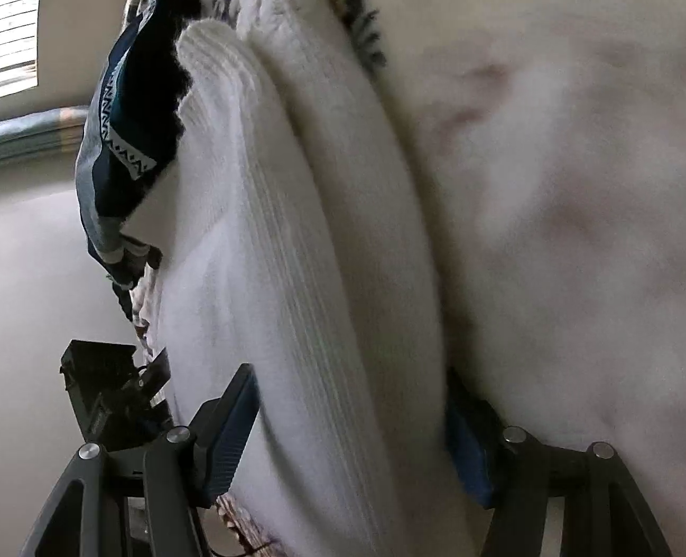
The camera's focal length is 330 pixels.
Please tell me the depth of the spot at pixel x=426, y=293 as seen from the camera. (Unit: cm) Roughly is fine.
Approx. 9 centimetres.
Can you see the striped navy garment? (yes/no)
Yes.
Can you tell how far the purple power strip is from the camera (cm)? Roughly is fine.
No purple power strip in this image.
